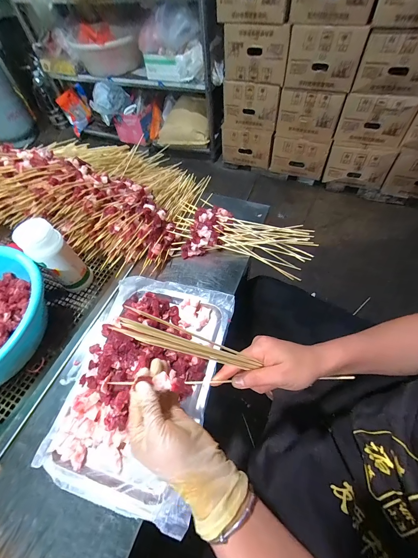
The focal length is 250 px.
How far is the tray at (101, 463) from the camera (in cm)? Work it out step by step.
Edge pixels: (152, 279), (106, 509)
True span ≈ 36.2 cm
Span in pixels = √((152 − 106)² + (509 − 279)²) = 235 px
Distance = focal length × true span / span in pixels = 250 × 36.2 / 235 = 38.5 cm
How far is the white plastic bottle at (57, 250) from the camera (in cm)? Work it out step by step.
Edge pixels: (22, 222), (87, 287)
True span ≈ 17.6 cm
Span in pixels = √((87 − 22)² + (287 − 222)²) = 92 px
Distance = focal length × true span / span in pixels = 250 × 17.6 / 92 = 47.8 cm
